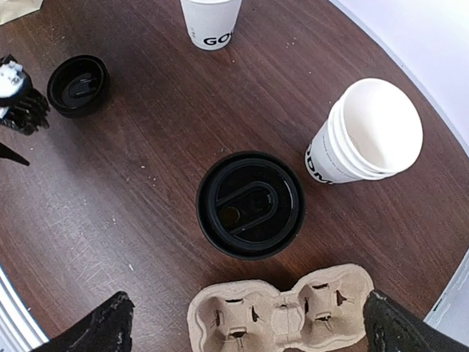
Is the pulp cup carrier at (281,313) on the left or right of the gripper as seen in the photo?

Right, no doubt.

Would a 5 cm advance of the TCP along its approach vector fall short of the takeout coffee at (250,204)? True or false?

True

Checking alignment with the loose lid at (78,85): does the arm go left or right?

I'm going with left.

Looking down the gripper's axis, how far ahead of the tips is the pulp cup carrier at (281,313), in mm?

Around 114 mm to go.

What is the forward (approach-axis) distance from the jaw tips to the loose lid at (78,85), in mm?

Still 269 mm.

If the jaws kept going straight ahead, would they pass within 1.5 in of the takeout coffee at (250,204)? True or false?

True

